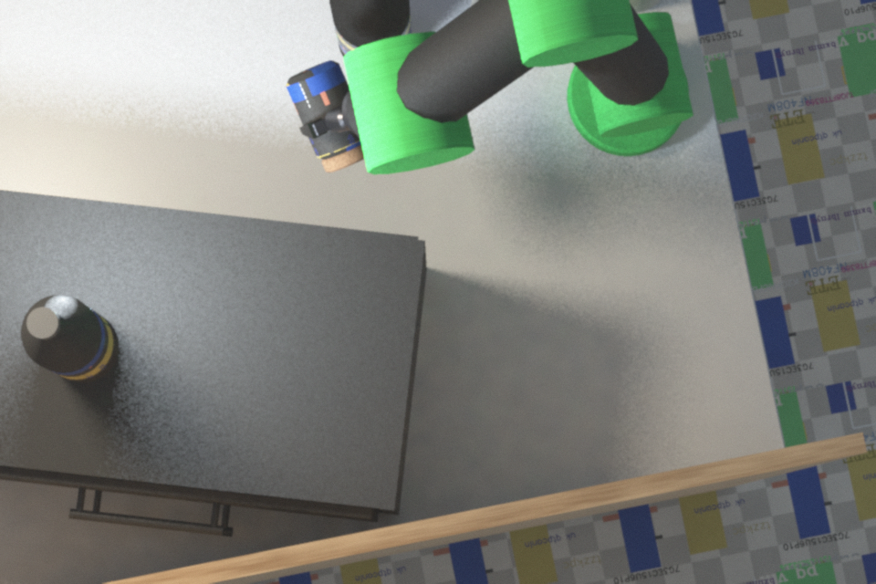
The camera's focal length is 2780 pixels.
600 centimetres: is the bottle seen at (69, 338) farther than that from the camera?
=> No.
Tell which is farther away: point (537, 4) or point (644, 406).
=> Point (644, 406).
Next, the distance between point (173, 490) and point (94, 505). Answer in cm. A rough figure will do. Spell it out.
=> Twenty-three centimetres.
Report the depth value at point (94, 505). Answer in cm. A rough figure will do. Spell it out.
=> Three hundred fifteen centimetres.
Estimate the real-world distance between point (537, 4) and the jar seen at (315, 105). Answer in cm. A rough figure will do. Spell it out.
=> Forty-eight centimetres.
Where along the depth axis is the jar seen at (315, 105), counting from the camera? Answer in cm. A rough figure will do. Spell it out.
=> Two hundred ninety-three centimetres.
